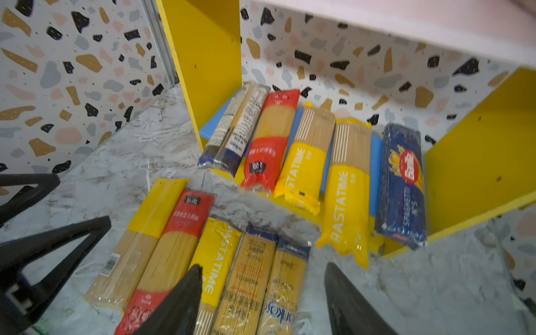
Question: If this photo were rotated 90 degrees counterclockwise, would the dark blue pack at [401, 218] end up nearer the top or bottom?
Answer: top

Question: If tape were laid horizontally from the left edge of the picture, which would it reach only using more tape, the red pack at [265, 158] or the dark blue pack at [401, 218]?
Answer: the dark blue pack

